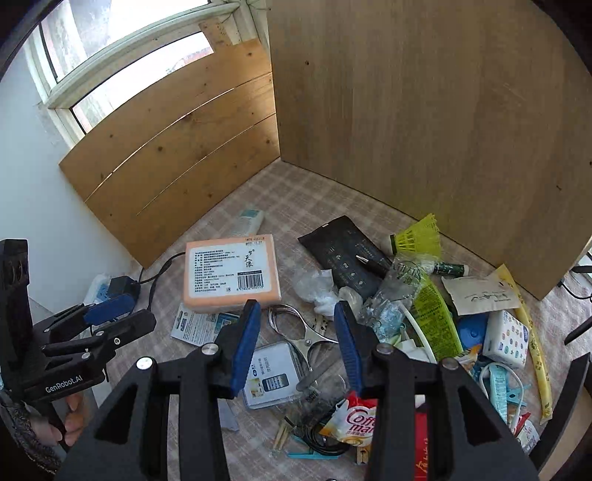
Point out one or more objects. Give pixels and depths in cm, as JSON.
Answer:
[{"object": "yellow shuttlecock", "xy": [418, 237], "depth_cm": 24.5}, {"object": "black pouch", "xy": [344, 255], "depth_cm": 28.3}, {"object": "orange-edged box", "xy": [231, 272], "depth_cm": 24.7}]

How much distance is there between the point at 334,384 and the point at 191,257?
0.206 m

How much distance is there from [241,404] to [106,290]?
33.5 centimetres

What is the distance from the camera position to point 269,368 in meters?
0.210

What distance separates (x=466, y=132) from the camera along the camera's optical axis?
0.592 feet

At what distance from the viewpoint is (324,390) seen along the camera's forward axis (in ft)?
0.576

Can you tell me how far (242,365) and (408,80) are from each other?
308 millimetres

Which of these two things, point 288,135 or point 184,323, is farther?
point 288,135

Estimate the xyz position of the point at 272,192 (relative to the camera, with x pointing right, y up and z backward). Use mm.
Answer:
(-45, 99, -406)

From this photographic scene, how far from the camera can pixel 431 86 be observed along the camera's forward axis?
0.581 ft

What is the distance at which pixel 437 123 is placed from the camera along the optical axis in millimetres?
202

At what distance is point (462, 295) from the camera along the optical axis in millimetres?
199

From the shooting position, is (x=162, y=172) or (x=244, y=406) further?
(x=162, y=172)

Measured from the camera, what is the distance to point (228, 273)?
0.246 metres

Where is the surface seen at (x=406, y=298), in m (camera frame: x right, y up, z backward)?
(0.100, -0.047, -0.189)

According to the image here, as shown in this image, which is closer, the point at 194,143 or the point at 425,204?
the point at 425,204

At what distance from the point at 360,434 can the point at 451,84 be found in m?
0.355

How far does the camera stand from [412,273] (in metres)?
0.194
